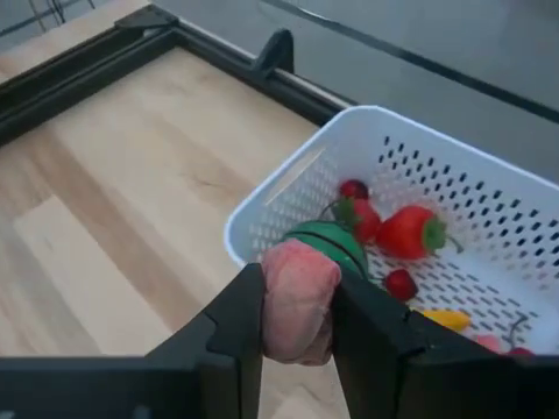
**Question:** Suppose another picture is butted against this photo's left edge. Is the white basket at (x=539, y=268) nearer that shared border than the opposite edge?
**Answer:** No

**Question:** Would you be wrong to say the white basket at (x=539, y=268) is in neither the centre nor the right of the picture?
**Answer:** Yes

